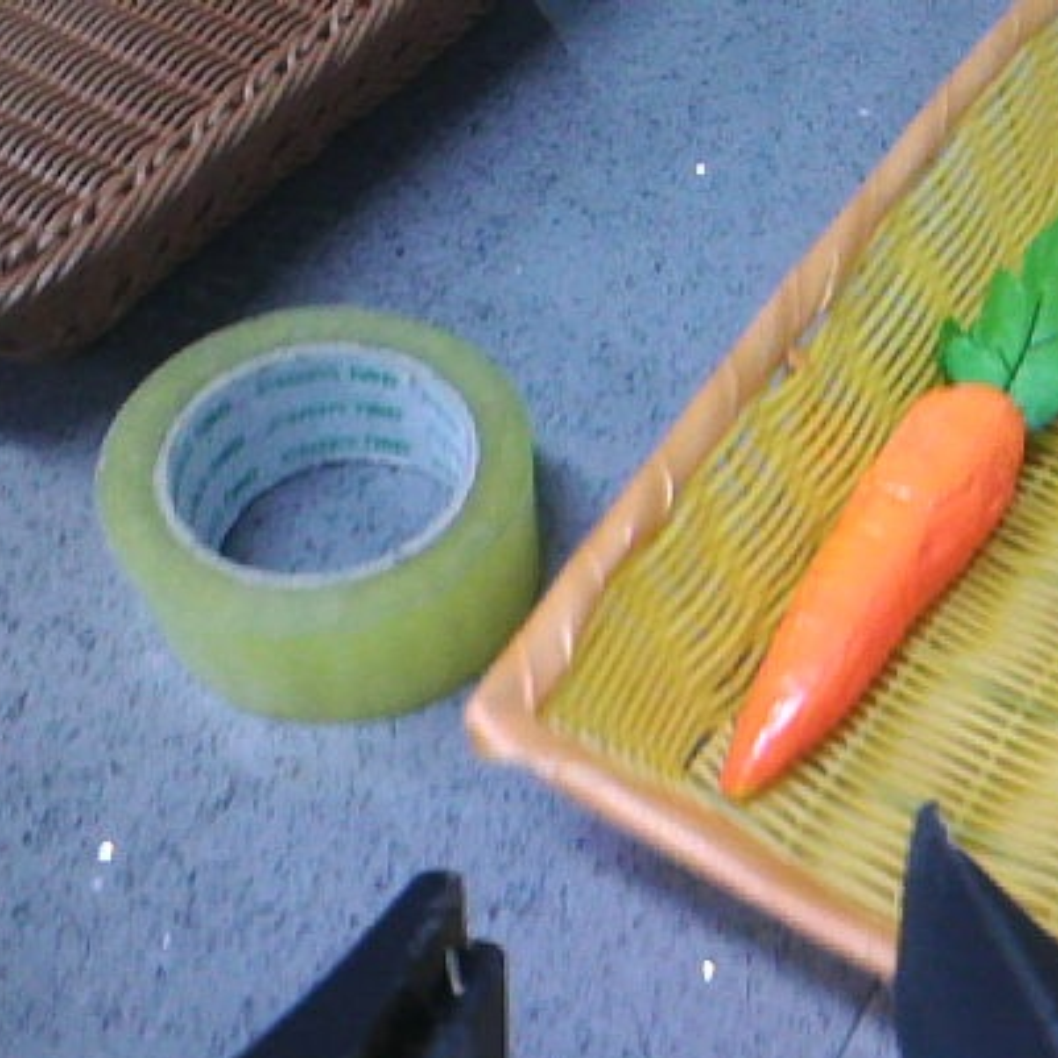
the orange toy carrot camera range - 34 cm.
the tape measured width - 11 cm.
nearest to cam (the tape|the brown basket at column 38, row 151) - The tape.
